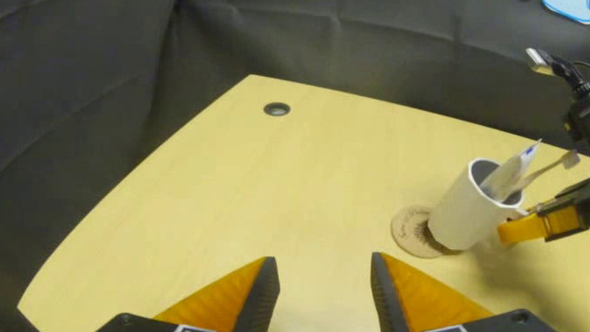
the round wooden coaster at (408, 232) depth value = 379 mm
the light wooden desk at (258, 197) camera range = 419 mm
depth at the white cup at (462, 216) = 299 mm
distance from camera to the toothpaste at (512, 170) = 243 mm
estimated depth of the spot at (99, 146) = 744 mm
